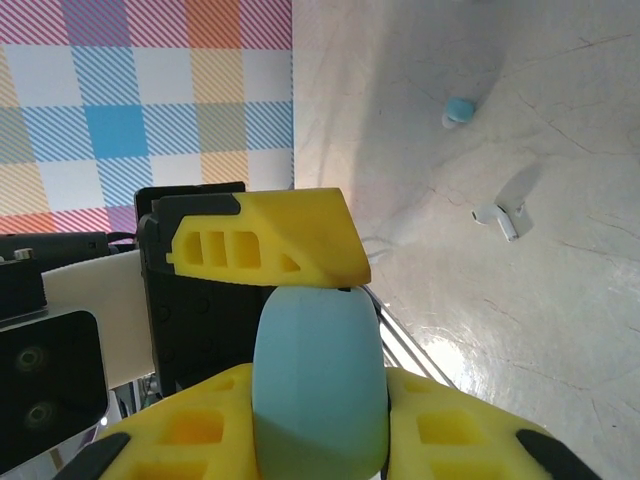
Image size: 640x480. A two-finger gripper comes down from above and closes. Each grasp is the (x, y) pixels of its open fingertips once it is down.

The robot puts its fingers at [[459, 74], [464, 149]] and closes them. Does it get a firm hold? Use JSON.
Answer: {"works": true}

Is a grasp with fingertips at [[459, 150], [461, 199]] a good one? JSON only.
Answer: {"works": false, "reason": "misses"}

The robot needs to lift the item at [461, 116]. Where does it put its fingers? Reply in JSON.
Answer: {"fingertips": [[456, 86], [462, 139]]}

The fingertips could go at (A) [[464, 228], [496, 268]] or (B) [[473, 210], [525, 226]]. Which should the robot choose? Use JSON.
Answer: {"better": "B", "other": "misses"}

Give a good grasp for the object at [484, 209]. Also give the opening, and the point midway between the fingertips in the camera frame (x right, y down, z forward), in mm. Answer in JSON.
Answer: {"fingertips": [[473, 198], [527, 240]], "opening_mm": 52, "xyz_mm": [118, -15, 252]}

